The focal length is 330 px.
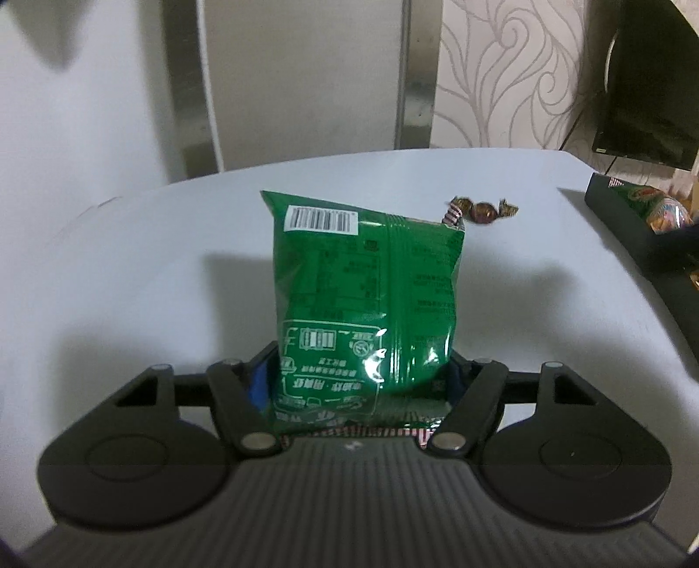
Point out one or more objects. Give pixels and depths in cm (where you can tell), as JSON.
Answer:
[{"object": "white table", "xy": [131, 262], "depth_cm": 24.2}, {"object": "brown wrapped candy", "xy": [483, 212], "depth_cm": 28.4}, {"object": "green snack bag", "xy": [363, 284], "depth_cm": 12.3}, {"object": "black box", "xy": [621, 214], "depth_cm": 27.6}, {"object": "dark monitor", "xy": [651, 88]}]

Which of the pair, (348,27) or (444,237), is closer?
(444,237)

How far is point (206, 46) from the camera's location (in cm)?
31.7

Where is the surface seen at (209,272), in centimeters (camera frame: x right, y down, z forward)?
(-11.3, 0.1, 23.4)

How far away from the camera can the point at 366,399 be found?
0.11 m

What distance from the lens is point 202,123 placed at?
0.39m

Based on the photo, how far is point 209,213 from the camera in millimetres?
297

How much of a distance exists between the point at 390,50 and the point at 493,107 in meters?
0.27

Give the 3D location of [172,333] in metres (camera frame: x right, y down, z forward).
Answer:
(-0.122, 0.042, 0.190)

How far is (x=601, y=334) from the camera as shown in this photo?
7.56 inches

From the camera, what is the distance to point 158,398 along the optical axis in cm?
7.0

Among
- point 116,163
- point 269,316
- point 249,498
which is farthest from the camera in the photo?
point 116,163

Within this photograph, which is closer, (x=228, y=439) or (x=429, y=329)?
(x=228, y=439)

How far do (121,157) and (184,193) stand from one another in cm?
22.3

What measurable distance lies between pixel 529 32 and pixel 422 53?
0.28m

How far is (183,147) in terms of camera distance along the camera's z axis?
1.297 feet

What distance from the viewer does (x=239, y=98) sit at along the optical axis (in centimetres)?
38.4

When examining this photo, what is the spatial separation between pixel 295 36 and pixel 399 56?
152 millimetres
